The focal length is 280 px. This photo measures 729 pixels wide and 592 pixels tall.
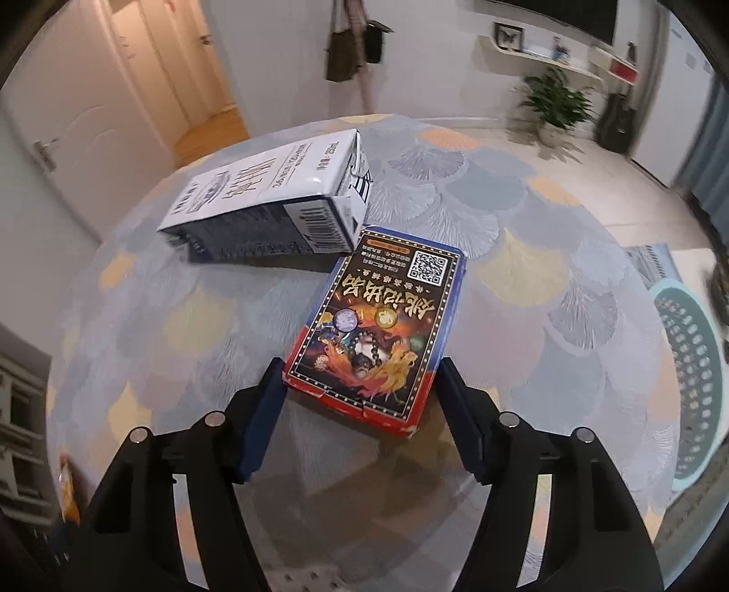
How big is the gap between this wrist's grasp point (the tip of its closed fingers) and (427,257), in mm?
62

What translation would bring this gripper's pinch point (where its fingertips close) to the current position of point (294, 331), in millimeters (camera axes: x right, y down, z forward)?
(-37, -18, 10)

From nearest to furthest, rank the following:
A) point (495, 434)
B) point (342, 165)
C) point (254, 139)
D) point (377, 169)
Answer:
1. point (495, 434)
2. point (342, 165)
3. point (377, 169)
4. point (254, 139)

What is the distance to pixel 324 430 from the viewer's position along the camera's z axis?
0.115 metres

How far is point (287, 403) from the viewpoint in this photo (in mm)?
122

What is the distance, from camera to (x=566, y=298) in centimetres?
12.6

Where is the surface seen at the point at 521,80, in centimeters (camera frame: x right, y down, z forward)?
(95.6, -130.6, 111.8)

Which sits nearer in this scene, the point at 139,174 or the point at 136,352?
the point at 136,352

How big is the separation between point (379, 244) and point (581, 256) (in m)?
0.128

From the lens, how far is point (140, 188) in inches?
49.21

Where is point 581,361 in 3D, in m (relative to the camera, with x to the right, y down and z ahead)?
(0.112, 0.034, 0.110)

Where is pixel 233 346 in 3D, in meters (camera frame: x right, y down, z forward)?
(-0.071, 0.028, 0.139)

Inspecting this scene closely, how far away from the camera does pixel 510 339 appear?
12.2cm

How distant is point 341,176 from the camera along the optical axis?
0.373 ft

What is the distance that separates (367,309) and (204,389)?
0.100 meters

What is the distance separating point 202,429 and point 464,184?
194 mm

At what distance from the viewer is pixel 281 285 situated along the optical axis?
15.2cm

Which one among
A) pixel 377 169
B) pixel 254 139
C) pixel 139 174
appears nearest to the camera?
pixel 377 169

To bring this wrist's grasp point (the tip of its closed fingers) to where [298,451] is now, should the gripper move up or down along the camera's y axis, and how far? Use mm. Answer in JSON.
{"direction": "down", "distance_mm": 34}

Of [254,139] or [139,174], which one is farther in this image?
[139,174]

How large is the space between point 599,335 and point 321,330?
0.485 feet

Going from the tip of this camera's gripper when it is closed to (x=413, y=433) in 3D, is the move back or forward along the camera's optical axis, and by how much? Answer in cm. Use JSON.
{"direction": "back", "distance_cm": 3.3}

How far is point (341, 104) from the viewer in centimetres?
129.0

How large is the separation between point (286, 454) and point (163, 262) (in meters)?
0.169

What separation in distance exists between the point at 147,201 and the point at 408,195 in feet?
0.896

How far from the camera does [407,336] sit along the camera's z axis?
113 millimetres

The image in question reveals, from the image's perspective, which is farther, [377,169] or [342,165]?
[377,169]
